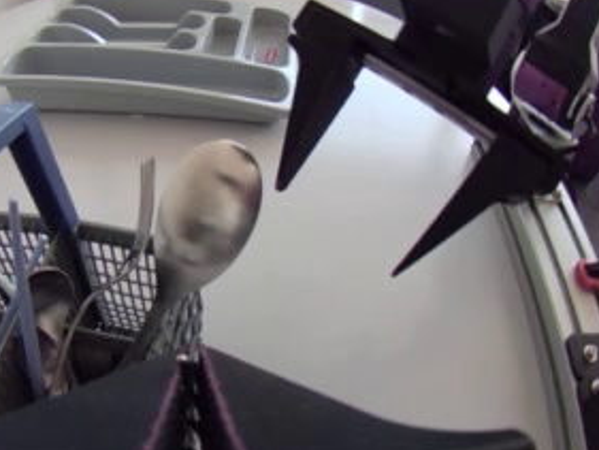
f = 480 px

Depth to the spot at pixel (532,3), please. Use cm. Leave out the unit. 20.8
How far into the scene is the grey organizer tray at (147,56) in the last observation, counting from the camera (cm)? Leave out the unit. 54.1
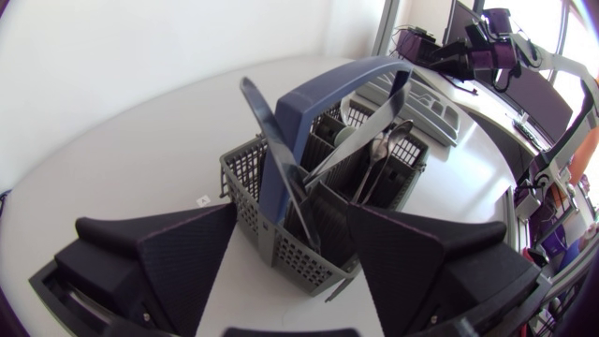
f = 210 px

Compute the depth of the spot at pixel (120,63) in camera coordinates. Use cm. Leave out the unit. 35.7
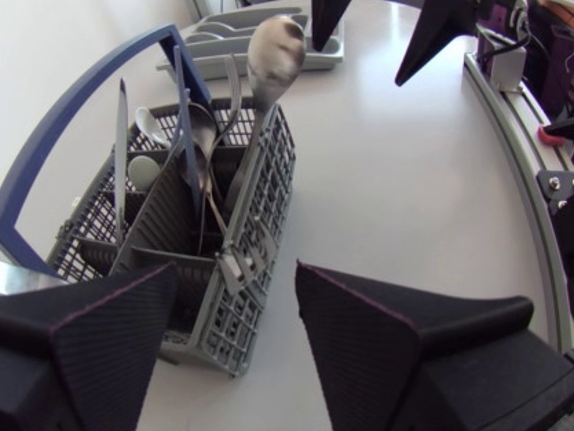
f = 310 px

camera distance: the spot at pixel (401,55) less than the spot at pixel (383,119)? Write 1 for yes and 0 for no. 0
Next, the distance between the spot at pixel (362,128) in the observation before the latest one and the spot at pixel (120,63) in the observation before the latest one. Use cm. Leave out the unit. 54.7
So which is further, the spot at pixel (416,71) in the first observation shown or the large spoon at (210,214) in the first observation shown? spot at pixel (416,71) in the first observation shown
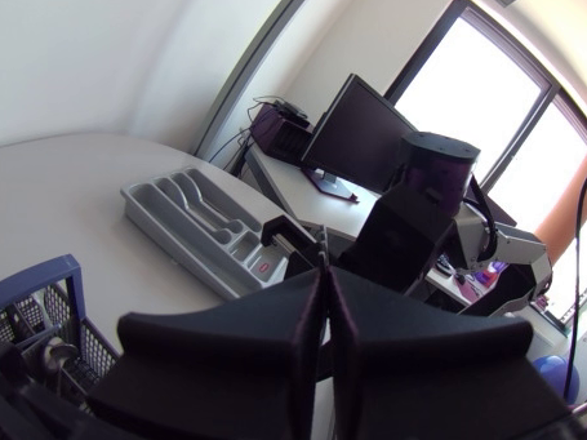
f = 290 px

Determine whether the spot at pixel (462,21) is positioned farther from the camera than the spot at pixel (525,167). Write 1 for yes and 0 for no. 0
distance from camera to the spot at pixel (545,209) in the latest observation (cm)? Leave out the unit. 201.8
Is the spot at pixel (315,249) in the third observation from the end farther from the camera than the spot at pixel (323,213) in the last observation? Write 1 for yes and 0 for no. 0
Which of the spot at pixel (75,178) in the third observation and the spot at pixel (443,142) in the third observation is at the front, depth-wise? spot at pixel (443,142) in the third observation
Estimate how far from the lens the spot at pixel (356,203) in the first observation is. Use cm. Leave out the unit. 46.4
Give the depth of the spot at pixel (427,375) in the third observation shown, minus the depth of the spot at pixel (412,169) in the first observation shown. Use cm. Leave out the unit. -47.4
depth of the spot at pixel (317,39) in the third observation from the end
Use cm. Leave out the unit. 86.4
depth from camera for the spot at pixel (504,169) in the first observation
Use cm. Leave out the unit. 21.5
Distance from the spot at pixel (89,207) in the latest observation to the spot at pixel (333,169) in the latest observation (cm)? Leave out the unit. 111.0
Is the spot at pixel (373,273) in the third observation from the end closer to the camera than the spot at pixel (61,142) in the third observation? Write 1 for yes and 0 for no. 1
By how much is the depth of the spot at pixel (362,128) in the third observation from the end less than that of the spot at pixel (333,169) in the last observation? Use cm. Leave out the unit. 123.4
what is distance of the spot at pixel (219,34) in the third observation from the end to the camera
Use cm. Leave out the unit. 53.6
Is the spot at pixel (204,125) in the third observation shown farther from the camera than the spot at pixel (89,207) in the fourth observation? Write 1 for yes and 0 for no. 0
